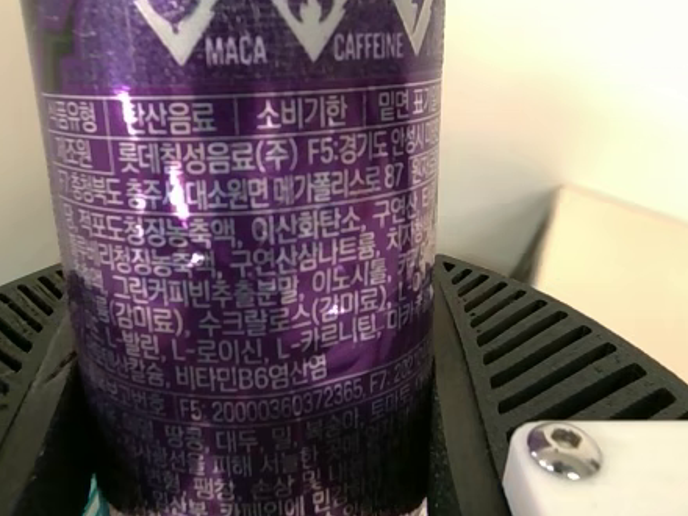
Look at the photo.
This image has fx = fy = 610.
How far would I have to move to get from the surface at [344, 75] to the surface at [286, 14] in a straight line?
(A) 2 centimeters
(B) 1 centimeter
(B)

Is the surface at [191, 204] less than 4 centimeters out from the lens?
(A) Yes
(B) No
(B)

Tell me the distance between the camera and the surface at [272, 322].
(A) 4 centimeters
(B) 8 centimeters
(B)

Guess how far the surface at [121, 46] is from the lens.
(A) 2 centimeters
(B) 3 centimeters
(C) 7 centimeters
(C)

